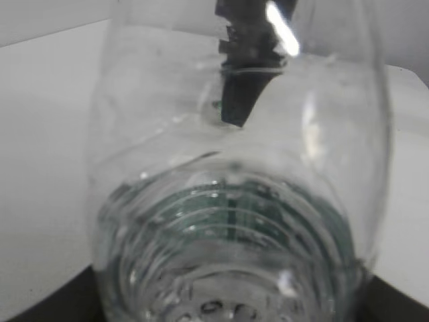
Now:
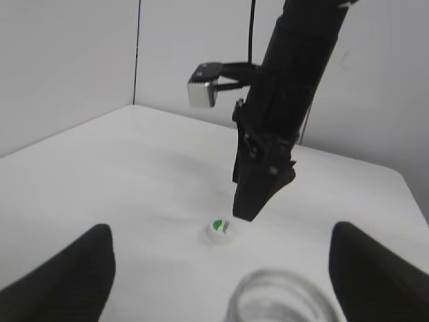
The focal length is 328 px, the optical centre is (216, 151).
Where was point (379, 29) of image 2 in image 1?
out of view
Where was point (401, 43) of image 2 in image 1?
out of view
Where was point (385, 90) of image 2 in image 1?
out of view
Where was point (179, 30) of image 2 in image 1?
out of view
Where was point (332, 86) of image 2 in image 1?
out of view
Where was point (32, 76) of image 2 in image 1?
out of view
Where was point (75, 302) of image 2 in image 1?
on the gripper
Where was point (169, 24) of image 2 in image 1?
out of view
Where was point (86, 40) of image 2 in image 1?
out of view
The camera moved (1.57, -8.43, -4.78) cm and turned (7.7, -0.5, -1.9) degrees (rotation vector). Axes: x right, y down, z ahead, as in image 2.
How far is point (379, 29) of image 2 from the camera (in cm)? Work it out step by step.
Same point in image 1: out of view, so can't triangulate
Estimated depth ~ 64.9 cm
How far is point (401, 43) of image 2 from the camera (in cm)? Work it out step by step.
Same point in image 1: out of view, so can't triangulate
Estimated depth ~ 64.8 cm
